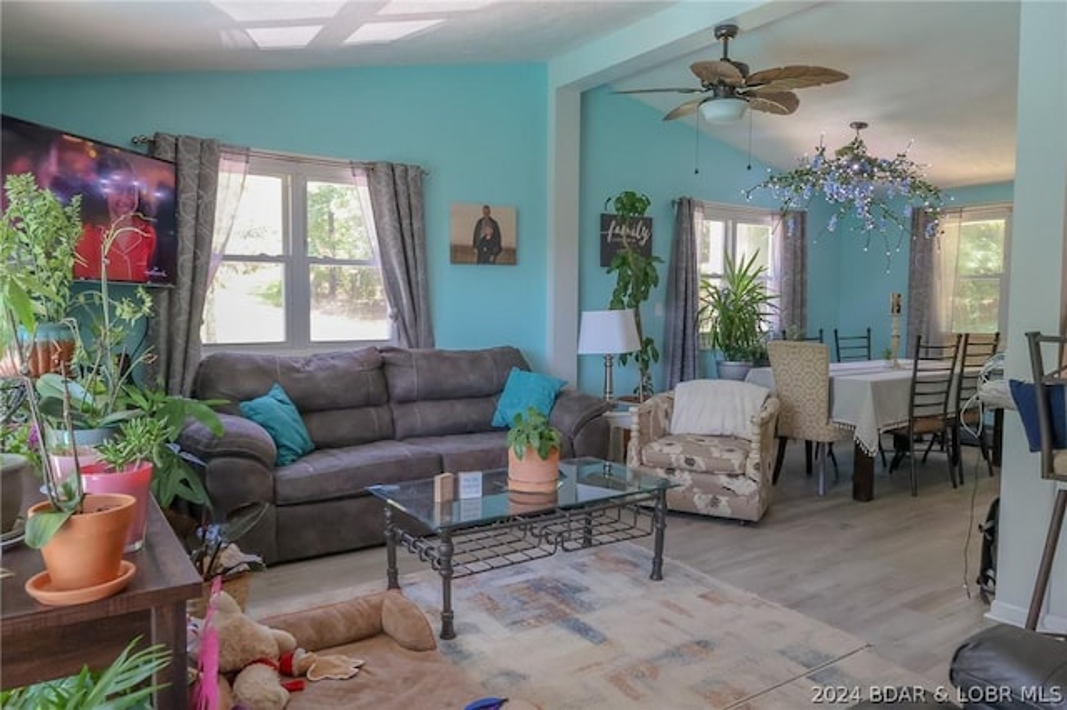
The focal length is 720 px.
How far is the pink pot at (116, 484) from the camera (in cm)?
105.3
